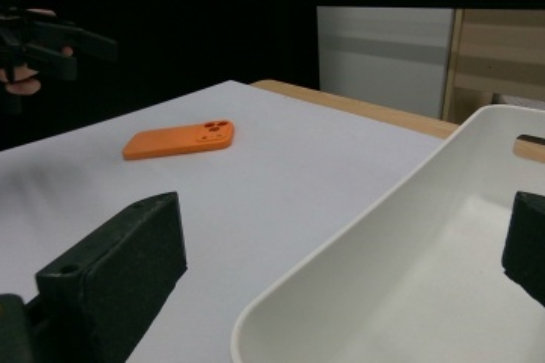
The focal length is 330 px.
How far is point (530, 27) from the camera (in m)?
1.163
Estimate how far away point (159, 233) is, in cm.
7.9
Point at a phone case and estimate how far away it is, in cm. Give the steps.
Position in the image: (180, 139)
Edges: (125, 147), (233, 133)
Apparent span = sqrt((233 - 125)**2 + (147 - 133)**2) = 109 px
Actual span ~ 15.2 cm
Depth = focal length * actual span / apparent span = 330 * 15.2 / 109 = 46.0 cm
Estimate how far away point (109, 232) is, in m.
0.069
